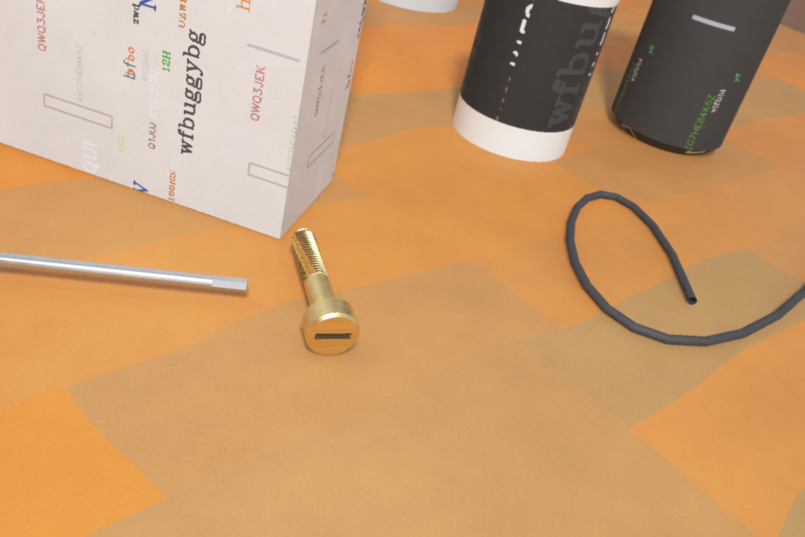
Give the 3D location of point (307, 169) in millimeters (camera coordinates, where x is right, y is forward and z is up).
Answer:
(-32, 265, 34)

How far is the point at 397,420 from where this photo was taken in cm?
20.3

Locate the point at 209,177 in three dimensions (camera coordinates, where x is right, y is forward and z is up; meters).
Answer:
(-0.064, 0.257, 0.030)

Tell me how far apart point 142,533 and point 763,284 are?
0.25 meters

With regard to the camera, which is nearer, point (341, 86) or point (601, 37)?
point (341, 86)

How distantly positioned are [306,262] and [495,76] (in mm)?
155

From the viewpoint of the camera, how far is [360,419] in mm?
201

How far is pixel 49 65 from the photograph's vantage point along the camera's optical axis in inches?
9.94

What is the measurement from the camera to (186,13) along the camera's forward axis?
231 millimetres

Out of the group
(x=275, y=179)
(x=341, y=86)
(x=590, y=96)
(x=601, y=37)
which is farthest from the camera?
(x=590, y=96)

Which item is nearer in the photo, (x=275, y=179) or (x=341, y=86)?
(x=275, y=179)

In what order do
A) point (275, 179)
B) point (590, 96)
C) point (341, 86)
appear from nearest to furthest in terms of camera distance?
point (275, 179)
point (341, 86)
point (590, 96)

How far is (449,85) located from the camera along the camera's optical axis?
16.75 inches

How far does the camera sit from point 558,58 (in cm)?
33.5

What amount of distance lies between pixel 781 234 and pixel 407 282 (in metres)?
0.20

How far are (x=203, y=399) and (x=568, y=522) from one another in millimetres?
94

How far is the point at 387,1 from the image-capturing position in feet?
1.75

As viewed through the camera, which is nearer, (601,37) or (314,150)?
(314,150)

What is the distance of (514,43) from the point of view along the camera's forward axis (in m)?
0.34

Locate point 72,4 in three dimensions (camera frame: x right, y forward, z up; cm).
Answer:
(-10.1, 23.9, 8.1)

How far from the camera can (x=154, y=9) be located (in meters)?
0.23

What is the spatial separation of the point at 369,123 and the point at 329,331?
16.8cm

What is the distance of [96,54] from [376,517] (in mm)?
168
